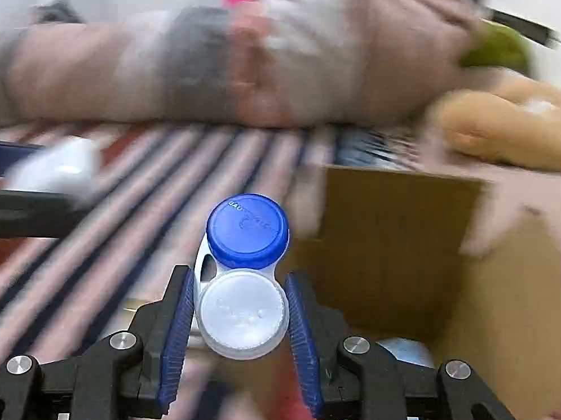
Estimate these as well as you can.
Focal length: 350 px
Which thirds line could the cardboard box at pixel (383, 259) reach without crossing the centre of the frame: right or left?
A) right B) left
A) right
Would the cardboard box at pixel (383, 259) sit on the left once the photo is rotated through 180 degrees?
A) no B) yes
B) yes
